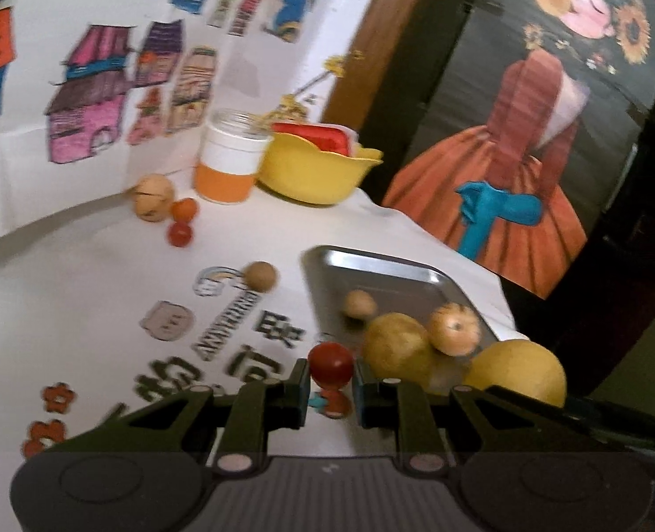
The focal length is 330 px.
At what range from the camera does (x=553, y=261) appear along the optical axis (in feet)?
2.684

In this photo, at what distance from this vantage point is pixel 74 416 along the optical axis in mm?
125

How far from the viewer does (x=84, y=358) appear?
15.7cm

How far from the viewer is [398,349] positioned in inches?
8.37

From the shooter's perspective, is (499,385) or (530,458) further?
(499,385)

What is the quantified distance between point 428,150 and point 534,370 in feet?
2.473

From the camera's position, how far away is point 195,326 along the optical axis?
0.726ft

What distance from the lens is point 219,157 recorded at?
36.0 centimetres

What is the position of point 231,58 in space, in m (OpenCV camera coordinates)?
(-0.120, -0.262, 0.338)

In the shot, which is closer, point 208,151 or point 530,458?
point 530,458

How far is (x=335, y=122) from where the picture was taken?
1.950 ft

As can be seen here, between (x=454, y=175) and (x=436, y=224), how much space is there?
0.480ft

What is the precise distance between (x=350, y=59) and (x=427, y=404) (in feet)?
2.044

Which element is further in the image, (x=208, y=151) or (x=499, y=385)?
(x=208, y=151)

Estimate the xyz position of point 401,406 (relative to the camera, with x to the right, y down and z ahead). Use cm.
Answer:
(2.1, 4.0, 8.5)

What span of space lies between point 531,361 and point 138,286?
0.270 meters

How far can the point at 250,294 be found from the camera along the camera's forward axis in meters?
0.277

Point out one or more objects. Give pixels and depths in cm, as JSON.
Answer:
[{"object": "dull yellow-green oval fruit", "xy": [395, 350], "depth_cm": 21.3}, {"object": "white printed tablecloth", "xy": [106, 264], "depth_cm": 23.1}, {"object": "small tan ball-shaped fruit", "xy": [361, 302], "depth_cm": 29.0}, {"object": "small smooth red tomato", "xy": [331, 363], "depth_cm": 14.7}]
